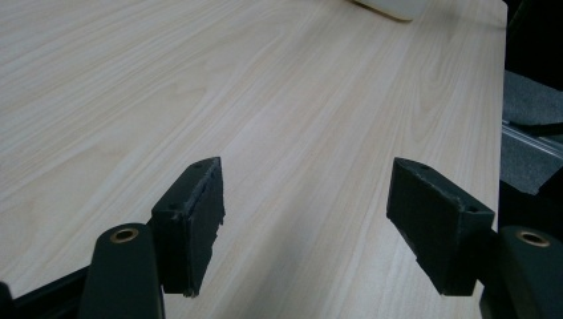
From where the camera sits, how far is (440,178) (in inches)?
3.33

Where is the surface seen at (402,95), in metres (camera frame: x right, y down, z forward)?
(0.113, -0.060, 0.267)

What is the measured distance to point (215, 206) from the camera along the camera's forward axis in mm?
92

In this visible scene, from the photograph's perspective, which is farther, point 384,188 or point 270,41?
point 270,41

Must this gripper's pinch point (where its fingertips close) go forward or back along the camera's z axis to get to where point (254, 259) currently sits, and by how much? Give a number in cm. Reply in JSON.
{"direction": "forward", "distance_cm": 4.6}

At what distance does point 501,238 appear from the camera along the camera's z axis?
0.07 metres

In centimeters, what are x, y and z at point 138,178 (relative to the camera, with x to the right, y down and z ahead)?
(-8.9, 1.2, 17.8)

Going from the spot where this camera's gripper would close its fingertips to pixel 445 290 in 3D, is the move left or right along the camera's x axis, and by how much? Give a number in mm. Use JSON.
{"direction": "right", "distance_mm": 33}

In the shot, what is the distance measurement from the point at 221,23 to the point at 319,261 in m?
0.25

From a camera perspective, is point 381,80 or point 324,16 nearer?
point 381,80

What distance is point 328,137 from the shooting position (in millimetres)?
222

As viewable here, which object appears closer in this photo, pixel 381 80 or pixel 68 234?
pixel 68 234

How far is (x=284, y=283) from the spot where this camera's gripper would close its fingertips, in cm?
7.3

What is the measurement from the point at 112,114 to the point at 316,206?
0.514 ft

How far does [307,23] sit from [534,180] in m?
1.32

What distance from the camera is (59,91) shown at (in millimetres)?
209

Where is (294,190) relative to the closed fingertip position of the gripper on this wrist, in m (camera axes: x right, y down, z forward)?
(-0.001, 0.013, 0.076)

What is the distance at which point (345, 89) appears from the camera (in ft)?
0.85

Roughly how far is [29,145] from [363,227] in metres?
0.22

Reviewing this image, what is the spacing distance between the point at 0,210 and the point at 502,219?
428 millimetres

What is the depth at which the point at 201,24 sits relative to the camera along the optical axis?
28.5 centimetres

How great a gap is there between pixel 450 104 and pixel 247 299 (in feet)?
0.81

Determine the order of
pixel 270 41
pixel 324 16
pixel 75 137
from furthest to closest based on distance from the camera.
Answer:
pixel 324 16 → pixel 270 41 → pixel 75 137

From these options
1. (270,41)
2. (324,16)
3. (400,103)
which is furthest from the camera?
(324,16)

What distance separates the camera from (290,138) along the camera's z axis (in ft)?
0.71

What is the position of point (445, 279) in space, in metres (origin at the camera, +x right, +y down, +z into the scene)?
(0.042, 0.031, 0.074)

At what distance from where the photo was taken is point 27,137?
0.600 feet
